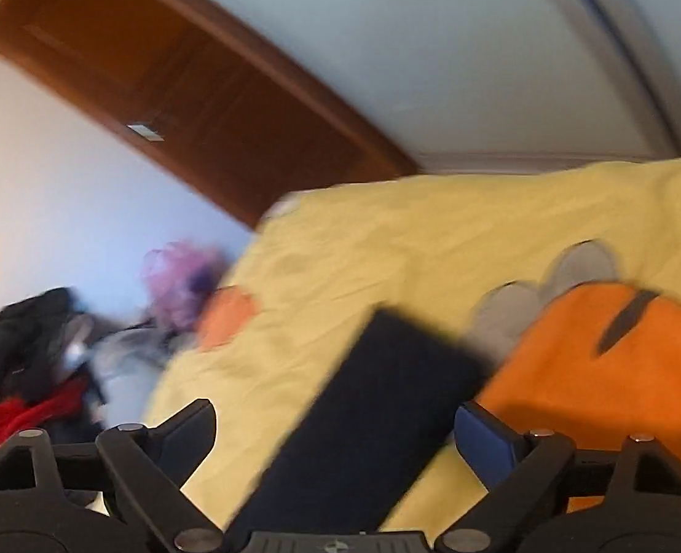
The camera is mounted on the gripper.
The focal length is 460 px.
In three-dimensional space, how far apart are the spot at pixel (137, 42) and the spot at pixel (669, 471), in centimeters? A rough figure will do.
Approximately 234 centimeters
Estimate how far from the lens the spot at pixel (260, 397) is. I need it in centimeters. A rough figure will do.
Approximately 33 centimeters
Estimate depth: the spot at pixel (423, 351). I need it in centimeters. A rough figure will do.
Approximately 21 centimeters
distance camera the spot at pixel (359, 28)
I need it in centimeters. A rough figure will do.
Approximately 79 centimeters
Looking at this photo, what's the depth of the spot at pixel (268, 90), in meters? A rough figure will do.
Approximately 2.09 meters
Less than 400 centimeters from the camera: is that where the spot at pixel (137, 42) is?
Yes
